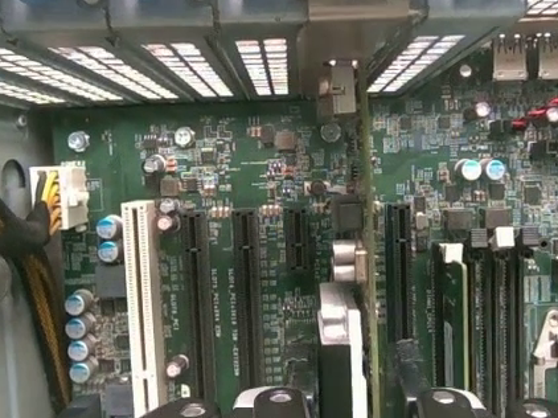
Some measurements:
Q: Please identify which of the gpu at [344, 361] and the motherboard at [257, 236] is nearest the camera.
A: the gpu
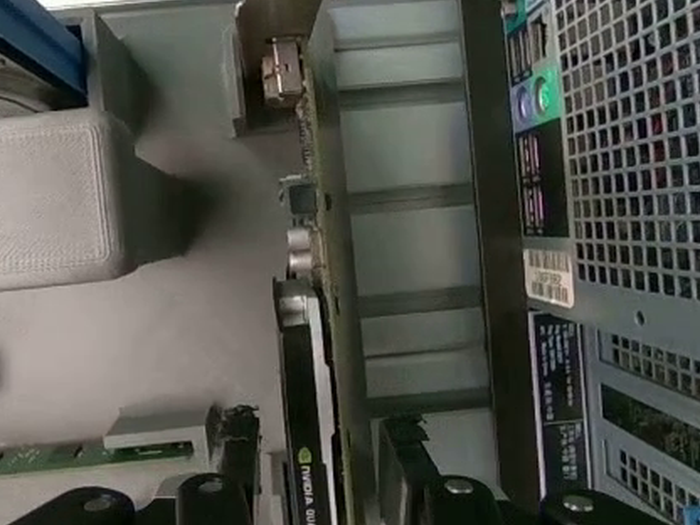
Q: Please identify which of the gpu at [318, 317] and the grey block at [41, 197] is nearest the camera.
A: the grey block
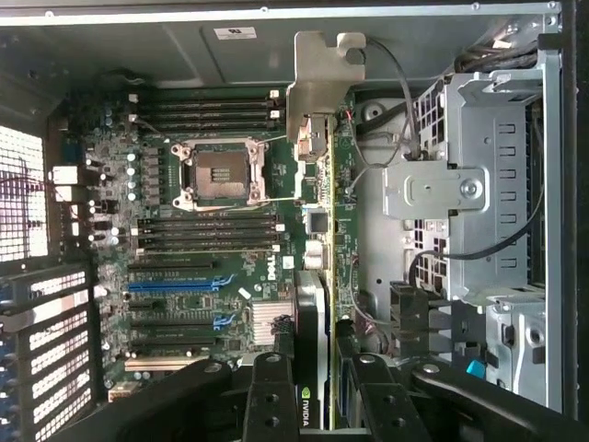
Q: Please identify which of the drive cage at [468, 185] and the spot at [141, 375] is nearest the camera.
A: the drive cage at [468, 185]
